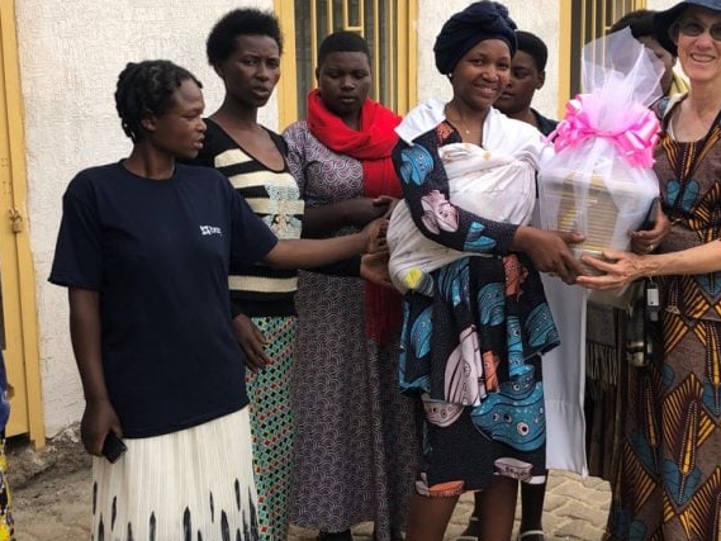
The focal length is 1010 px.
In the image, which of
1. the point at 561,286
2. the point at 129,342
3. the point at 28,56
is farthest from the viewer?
the point at 28,56

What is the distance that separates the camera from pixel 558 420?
3.42 metres

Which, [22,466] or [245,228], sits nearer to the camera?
[245,228]

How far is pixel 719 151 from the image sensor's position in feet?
9.55

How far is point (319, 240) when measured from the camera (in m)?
3.30

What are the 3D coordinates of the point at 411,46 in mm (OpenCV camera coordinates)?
(305, -1342, 6033)

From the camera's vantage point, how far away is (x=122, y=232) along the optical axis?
2.61 m

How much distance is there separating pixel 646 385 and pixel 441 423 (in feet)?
2.25

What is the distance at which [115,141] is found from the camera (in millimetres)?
4745

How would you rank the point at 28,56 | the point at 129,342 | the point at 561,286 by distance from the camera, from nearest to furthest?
the point at 129,342
the point at 561,286
the point at 28,56

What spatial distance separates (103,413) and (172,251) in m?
0.46

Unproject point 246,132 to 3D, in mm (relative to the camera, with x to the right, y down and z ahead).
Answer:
(-365, -443, 3258)

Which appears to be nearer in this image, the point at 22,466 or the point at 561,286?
the point at 561,286

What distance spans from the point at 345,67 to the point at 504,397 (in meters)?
1.24

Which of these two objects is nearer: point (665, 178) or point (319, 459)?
point (665, 178)

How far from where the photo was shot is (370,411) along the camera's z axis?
3667mm

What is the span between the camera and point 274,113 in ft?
17.4

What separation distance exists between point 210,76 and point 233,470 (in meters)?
2.70

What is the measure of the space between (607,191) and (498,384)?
657 mm

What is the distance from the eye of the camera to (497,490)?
124 inches

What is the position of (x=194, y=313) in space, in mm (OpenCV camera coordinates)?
(-439, 114, 2697)

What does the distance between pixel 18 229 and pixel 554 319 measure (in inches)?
97.2

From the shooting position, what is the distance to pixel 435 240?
2894 millimetres
